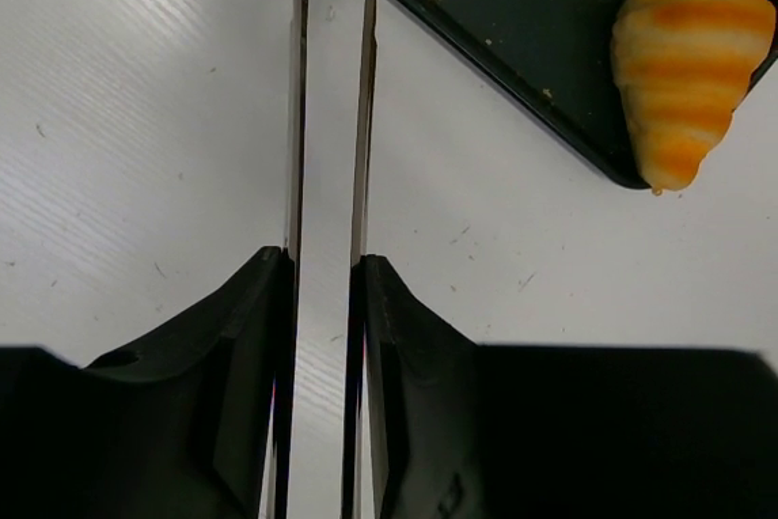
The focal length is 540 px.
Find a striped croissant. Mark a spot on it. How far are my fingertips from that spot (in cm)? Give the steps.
Where the fingertips would meet: at (321, 261), depth ~ 14.9 cm
Striped croissant: at (694, 26), depth ~ 26.6 cm
Forward = object depth - fingertip depth = 26.6 - 14.9 = 11.7 cm
Right of the fingertips ~ 18.3 cm
Down from the fingertips ~ -10.5 cm
Total distance = sqrt(forward**2 + right**2 + down**2) = sqrt(11.7**2 + 18.3**2 + (-10.5)**2) = 24.1 cm
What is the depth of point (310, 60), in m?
0.28
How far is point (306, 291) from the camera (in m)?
0.33
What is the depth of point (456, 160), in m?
0.32
